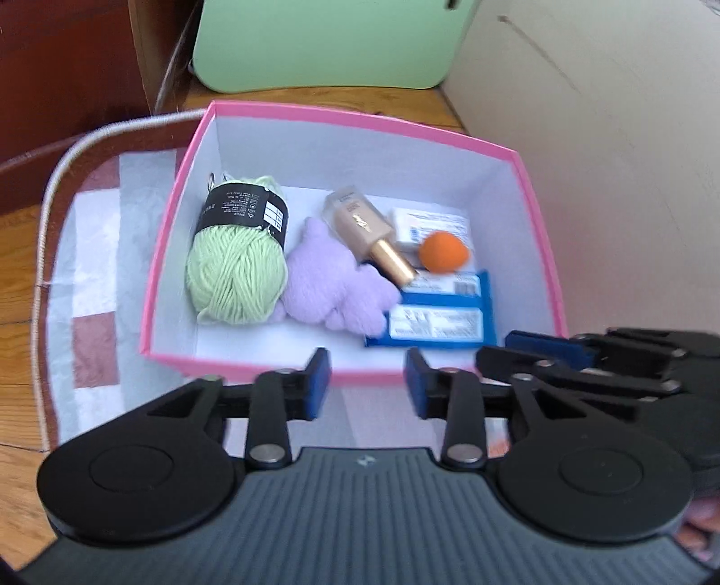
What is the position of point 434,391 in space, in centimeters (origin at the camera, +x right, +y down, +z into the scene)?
(2.2, 3.4, 10.3)

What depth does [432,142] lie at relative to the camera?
270 millimetres

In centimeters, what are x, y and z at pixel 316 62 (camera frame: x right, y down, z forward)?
(-6.6, -29.5, 36.7)

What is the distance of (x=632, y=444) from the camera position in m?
0.052

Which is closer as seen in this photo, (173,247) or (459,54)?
(173,247)

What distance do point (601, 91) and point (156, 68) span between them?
0.432 meters

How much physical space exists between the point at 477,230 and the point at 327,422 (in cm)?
24.2

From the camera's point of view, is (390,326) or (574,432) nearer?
(574,432)

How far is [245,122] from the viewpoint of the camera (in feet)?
0.769

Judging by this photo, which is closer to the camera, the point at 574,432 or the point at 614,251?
the point at 574,432

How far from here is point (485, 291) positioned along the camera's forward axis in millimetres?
309

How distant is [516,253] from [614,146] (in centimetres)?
15.4

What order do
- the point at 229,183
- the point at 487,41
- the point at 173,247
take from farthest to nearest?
the point at 487,41 → the point at 229,183 → the point at 173,247

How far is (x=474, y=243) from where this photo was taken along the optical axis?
0.347 meters

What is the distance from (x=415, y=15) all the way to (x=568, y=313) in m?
0.429

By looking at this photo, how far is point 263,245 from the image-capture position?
0.746 ft

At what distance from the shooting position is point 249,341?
0.861 feet

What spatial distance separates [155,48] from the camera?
208 mm

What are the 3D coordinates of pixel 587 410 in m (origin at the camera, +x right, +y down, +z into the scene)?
(0.057, 0.032, 0.069)

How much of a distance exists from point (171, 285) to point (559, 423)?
21.1cm

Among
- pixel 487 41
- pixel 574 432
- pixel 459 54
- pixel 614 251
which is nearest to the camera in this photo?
pixel 574 432

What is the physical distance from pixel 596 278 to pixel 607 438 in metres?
0.299

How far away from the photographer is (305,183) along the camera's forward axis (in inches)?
12.56
